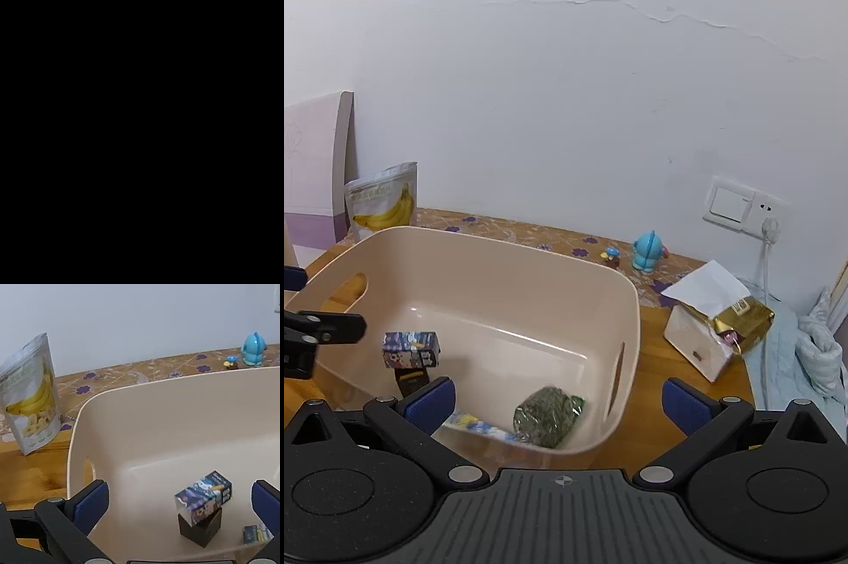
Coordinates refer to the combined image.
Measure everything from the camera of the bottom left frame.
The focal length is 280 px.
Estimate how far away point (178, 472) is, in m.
0.349
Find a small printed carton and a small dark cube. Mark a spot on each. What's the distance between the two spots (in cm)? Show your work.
Small printed carton: at (203, 496), depth ≈ 24.1 cm
Small dark cube: at (200, 527), depth ≈ 24.6 cm
Offset in the image plane ≈ 3.3 cm
Depth offset = 24.6 - 24.1 = 0.5 cm
Distance = √(offset in the image plane² + depth offset²) = √(3.3² + 0.5²) = 3.3 cm
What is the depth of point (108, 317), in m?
0.537
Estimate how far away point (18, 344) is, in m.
0.508
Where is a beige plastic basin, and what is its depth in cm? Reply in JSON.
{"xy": [256, 386], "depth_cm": 33.7}
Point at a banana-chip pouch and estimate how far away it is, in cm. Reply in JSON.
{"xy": [28, 397], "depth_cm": 35.7}
